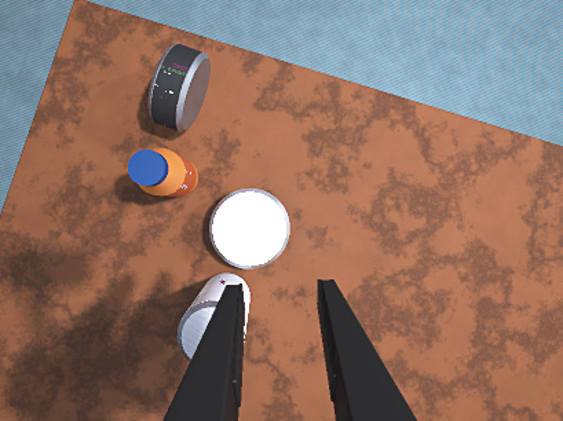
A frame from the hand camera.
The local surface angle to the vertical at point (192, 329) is 89 deg.
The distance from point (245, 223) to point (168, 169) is 0.110m.
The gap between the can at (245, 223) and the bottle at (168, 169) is 0.034m.
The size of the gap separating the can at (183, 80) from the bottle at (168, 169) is 0.024m.
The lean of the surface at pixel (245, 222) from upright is 90 deg.
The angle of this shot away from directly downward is 3 deg.
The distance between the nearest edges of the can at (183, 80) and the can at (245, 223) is 0.081m.
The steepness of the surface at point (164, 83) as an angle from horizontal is 12 deg.
